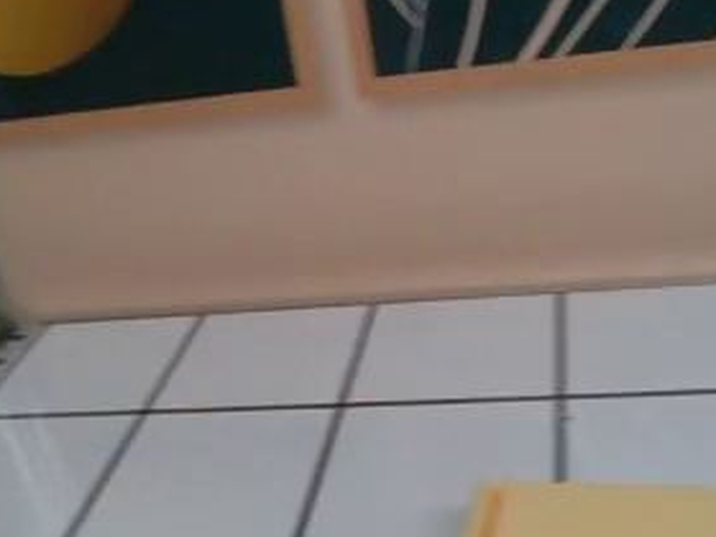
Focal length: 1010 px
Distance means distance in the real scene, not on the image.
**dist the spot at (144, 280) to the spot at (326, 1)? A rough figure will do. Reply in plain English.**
The real-world distance between the spot at (144, 280) and the spot at (326, 1) is approximately 206 mm.

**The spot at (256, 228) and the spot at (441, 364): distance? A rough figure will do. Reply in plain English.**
The actual distance between the spot at (256, 228) and the spot at (441, 364) is close to 162 mm.

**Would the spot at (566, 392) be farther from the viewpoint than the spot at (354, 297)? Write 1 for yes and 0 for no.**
0

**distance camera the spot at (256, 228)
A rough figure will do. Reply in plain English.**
The range from the camera to the spot at (256, 228) is 594 mm.

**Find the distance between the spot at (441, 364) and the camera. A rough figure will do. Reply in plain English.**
The z-distance from the camera to the spot at (441, 364) is 485 mm.

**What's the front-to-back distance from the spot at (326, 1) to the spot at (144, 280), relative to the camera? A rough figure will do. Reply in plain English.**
Along the optical axis, the spot at (144, 280) is offset behind the spot at (326, 1) by 91 mm.

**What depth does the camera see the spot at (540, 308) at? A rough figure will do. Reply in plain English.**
Relative to the camera, the spot at (540, 308) sits at a depth of 520 mm.

